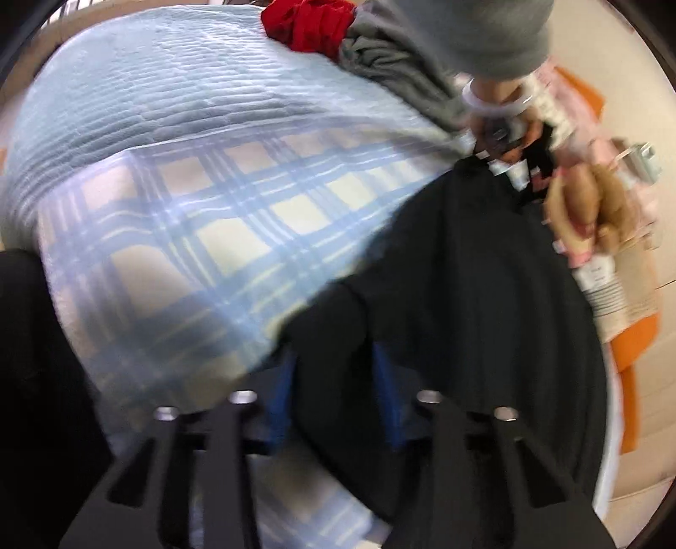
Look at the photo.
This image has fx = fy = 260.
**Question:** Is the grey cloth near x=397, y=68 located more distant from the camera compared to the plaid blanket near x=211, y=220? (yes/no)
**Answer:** Yes

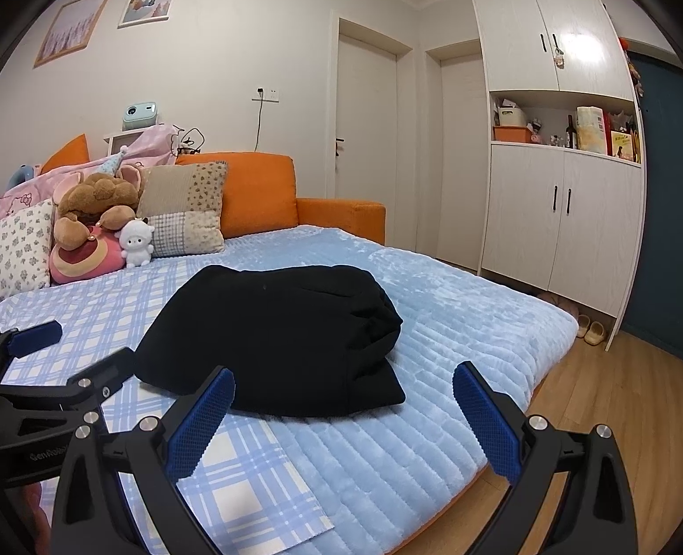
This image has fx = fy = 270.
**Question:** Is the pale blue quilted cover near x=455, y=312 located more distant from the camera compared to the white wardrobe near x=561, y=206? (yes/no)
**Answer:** No

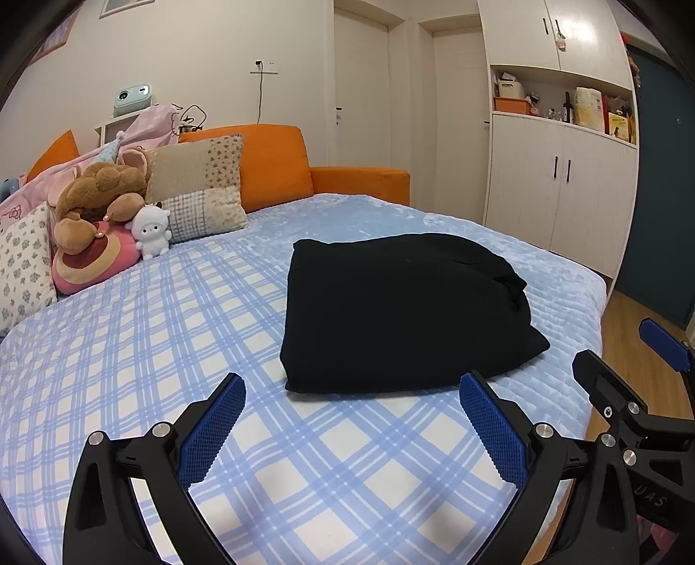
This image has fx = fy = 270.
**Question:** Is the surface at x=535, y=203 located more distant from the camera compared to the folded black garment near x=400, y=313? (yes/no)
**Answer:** Yes

